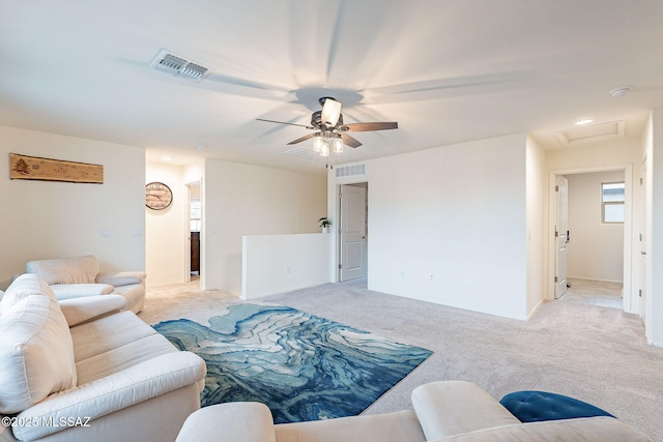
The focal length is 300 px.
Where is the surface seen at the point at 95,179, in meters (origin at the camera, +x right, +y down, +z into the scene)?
(-3.40, -0.60, 4.37)

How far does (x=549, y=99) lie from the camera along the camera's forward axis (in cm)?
288

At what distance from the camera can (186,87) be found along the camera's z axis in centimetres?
261

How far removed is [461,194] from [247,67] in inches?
137

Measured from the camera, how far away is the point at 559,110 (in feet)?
10.3

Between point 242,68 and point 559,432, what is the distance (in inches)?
101

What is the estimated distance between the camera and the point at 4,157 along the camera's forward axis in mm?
3721

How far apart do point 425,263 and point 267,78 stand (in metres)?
3.66

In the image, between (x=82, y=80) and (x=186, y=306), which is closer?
(x=82, y=80)

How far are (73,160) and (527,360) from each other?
5916mm

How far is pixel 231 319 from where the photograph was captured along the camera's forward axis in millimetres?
3869

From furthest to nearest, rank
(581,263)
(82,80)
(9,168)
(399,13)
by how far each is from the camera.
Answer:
1. (581,263)
2. (9,168)
3. (82,80)
4. (399,13)

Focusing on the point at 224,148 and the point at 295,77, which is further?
the point at 224,148

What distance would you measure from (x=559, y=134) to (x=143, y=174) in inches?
238

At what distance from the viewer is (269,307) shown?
4.40 m

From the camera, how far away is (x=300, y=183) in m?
7.23

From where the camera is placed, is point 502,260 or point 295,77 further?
point 502,260

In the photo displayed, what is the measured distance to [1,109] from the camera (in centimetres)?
314

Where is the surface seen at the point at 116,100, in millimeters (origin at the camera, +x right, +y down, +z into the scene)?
(-2058, -1150, 2904)

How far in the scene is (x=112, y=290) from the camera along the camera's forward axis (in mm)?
3377

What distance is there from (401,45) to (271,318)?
3.33 m

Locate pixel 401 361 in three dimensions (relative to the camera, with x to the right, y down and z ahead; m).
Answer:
(0.63, 1.26, 2.72)

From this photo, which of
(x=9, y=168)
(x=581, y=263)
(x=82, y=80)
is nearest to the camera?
(x=82, y=80)
